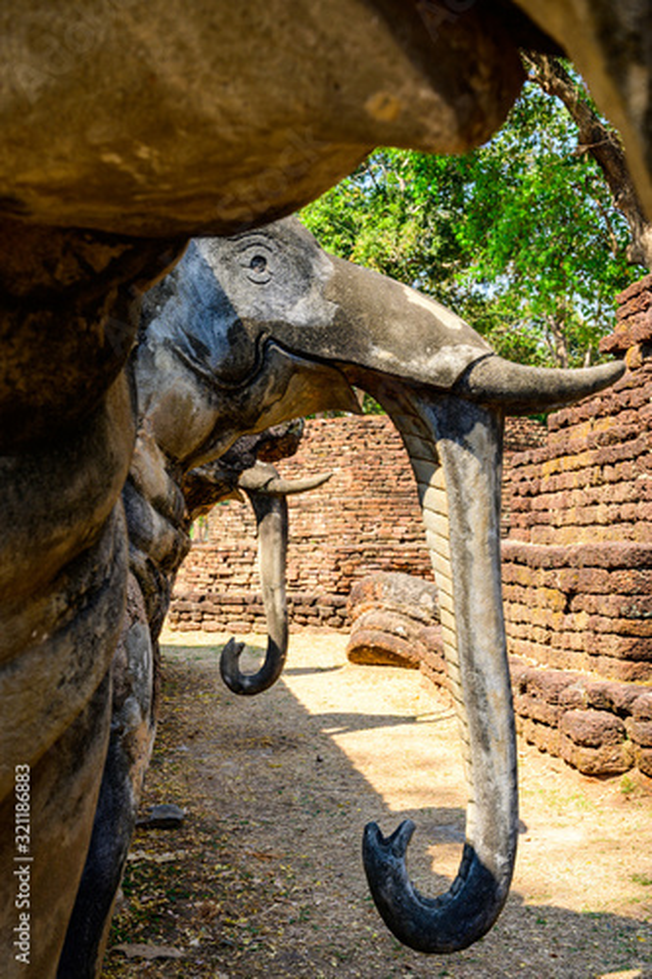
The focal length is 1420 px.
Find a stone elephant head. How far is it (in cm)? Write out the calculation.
Pixel: (449, 431)
Opposite edges: (273, 226), (508, 889)
Size in the image = √((508 - 273)² + (889 - 226)²) = 703 px
True size ≈ 140.0 cm
Depth = focal length × true size / size in the image = 1420 × 140.0 / 703 = 282.8 cm
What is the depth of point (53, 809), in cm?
240.4
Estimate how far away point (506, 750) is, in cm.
268.1
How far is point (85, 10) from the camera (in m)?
1.95
